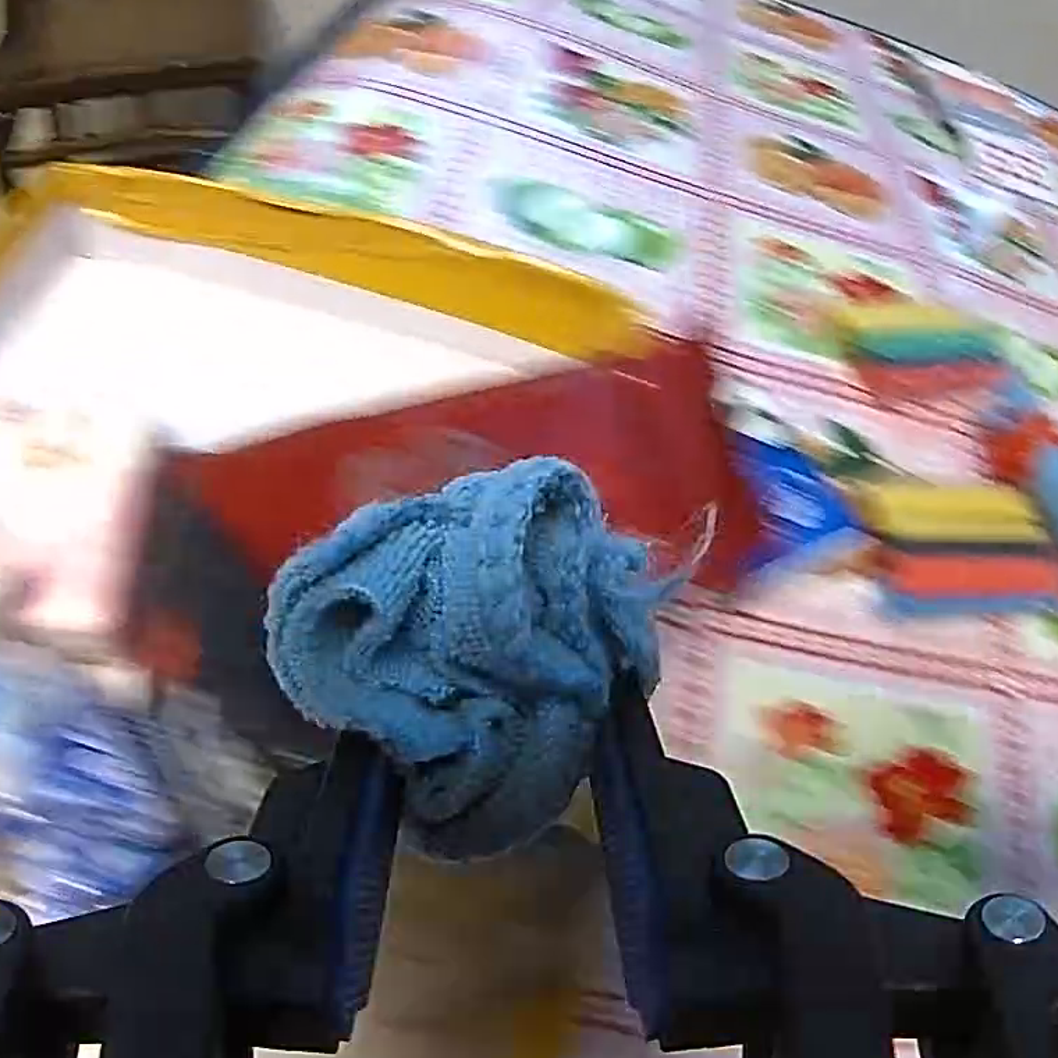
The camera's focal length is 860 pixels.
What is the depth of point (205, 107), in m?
1.104
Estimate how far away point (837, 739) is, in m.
0.237
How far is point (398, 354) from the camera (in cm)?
29.8
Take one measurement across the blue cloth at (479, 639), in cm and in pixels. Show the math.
Physical size: about 4.3 cm
Endpoints: (368, 736), (605, 529)
Size in pixels = sqrt((605 - 368)^2 + (736 - 529)^2) = 315 px
